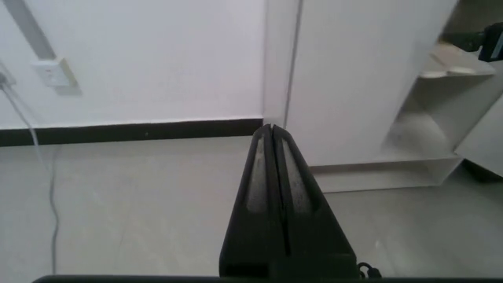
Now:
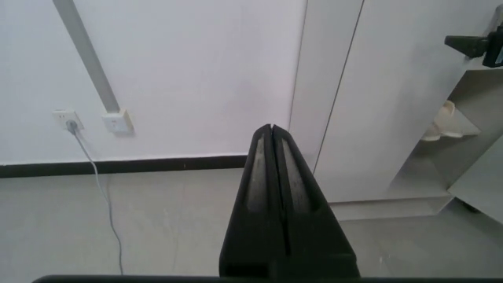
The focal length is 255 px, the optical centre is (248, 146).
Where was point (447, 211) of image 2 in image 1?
[453, 182]
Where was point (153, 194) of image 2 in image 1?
[105, 166]
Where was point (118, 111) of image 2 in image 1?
[53, 58]
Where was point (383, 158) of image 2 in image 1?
[372, 97]
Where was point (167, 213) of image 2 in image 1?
[119, 186]
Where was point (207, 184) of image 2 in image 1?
[169, 154]
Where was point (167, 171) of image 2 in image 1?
[124, 141]
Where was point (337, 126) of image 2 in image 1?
[307, 39]
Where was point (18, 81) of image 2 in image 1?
out of view
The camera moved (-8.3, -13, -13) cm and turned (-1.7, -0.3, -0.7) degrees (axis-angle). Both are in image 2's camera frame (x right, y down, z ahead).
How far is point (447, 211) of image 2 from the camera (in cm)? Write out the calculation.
Match in image 1: (453, 182)
Lens distortion: small
Corrected for the turn = (453, 182) rotated by (1.7, 0.3, 0.7) degrees = (454, 177)
Shift in y = 177 - 211 = -34 px
Pixels from centre = 177 - 146 = 31 px
Depth = (focal length · move down - pixels from centre · move ahead) / shift = (255 · (-13) - 31 · (-13)) / (-34) = (-3315 - (-403)) / (-34) = -2912 / (-34) = 85.6 cm
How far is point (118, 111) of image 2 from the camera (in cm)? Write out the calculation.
Match in image 1: (53, 58)
Lens distortion: small
Corrected for the turn = (53, 58) rotated by (1.7, 0.3, 0.7) degrees = (54, 47)
Shift in x = 54 - 118 = -64 px
Pixels from centre = 54 - 248 = -194 px
Depth = (focal length · move right - pixels from centre · move ahead) / shift = (255 · (-8.3) - (-194) · (-13)) / (-64) = (-2116.5 - 2522) / (-64) = -4638.5 / (-64) = 72.5 cm
